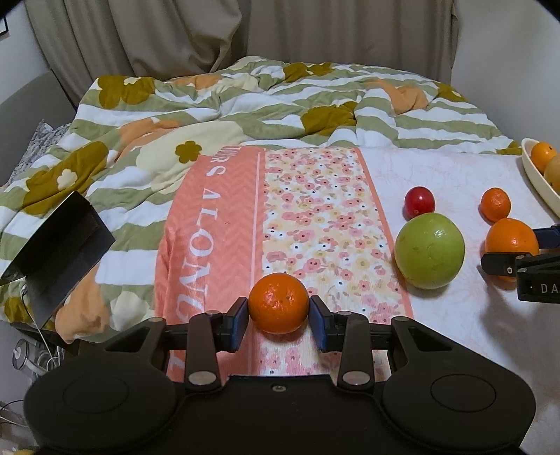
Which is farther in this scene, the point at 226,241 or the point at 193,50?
the point at 193,50

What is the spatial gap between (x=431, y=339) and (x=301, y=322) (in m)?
0.077

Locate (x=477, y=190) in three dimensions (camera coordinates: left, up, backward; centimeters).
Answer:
(-23.1, 6.3, -23.5)

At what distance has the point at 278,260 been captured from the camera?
202mm

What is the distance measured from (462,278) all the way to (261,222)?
0.181 m

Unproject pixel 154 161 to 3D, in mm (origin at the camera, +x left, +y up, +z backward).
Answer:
(306, 202, -565)

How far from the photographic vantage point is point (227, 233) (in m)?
0.218

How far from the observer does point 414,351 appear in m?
0.071

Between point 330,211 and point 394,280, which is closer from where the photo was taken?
point 394,280

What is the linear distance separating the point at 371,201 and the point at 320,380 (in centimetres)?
20.1

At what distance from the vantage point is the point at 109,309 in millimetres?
426

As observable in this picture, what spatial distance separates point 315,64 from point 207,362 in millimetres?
1268

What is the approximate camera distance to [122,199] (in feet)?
1.794

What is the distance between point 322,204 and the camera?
23.4 cm

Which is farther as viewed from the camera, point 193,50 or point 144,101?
point 193,50

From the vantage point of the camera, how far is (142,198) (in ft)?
1.800

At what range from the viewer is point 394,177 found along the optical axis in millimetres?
251
